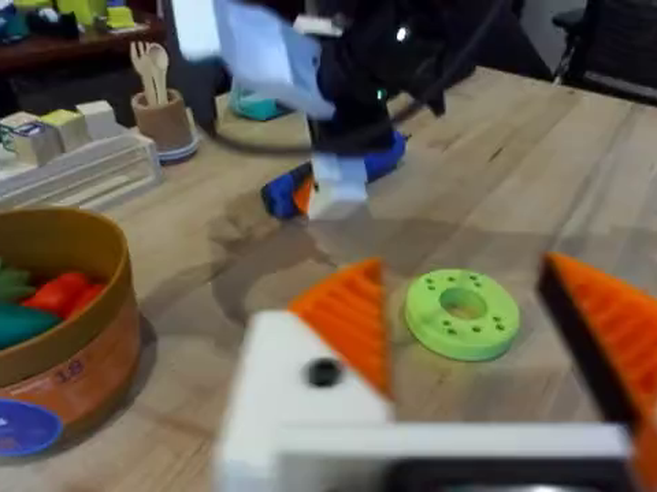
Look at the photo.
- How far back from the lens is the spot at pixel 642,280?
- 17.8 inches
- Which one is closer to the lens, the spot at pixel 117,78 or the spot at pixel 82,354, in this image?
- the spot at pixel 82,354
- Could you check which is nearer to the camera, the spot at pixel 622,43 or the spot at pixel 516,130?
- the spot at pixel 516,130
- Give me the range from the camera to the spot at pixel 155,260.
- 17.9 inches
- How much distance separates the camera from the spot at pixel 251,66?
- 12.8 inches
